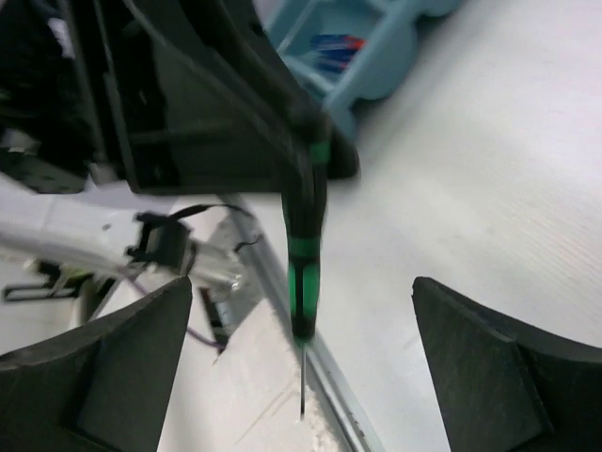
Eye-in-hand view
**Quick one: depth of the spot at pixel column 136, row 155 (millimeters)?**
145 mm or so.

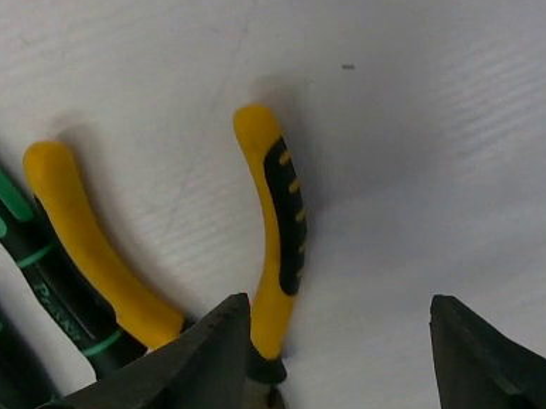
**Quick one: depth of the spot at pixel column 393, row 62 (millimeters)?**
147 mm or so.

